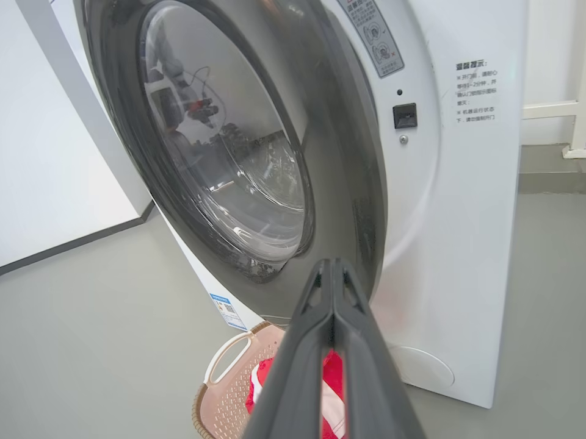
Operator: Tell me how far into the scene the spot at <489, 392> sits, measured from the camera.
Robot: 40.5 cm
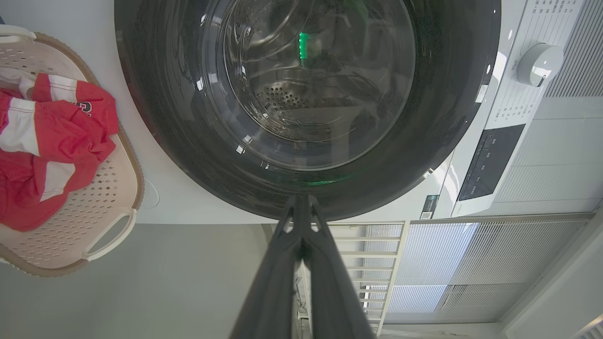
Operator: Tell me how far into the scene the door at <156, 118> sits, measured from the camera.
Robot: 34.6 cm
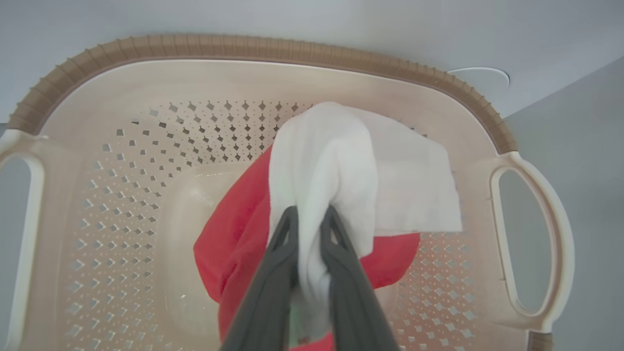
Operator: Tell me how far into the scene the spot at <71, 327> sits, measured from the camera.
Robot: 15.9 cm
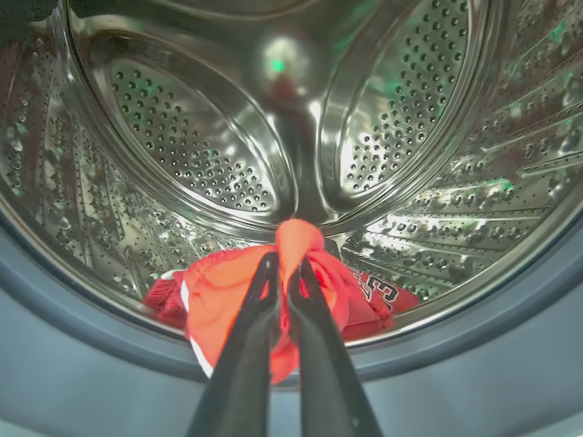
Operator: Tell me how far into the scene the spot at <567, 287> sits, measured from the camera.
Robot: 12.7 cm
